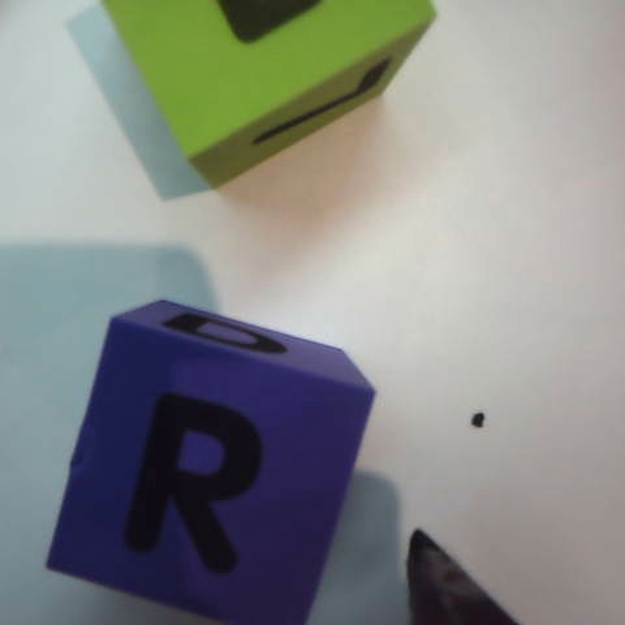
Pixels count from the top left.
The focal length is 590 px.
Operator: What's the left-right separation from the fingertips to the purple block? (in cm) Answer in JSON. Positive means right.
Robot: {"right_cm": 0.6}
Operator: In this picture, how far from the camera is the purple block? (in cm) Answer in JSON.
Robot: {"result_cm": 11.4}
